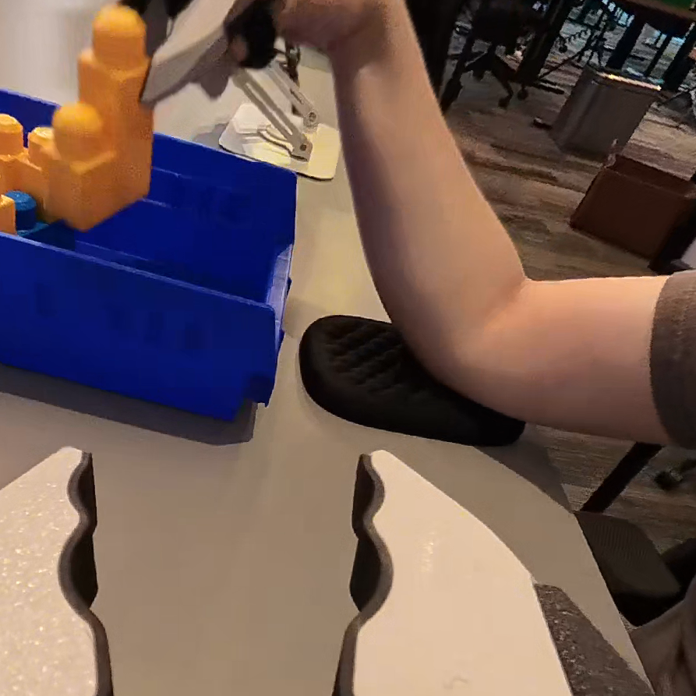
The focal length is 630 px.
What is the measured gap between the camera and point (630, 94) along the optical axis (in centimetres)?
431.8

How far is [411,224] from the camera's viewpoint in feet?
1.609

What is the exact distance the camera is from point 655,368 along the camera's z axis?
1.435 ft

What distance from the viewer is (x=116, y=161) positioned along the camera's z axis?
373 mm

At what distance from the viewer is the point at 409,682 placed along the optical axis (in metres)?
0.071

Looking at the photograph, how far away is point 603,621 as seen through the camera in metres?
0.400

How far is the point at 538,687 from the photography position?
74 mm

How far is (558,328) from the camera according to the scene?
18.54 inches
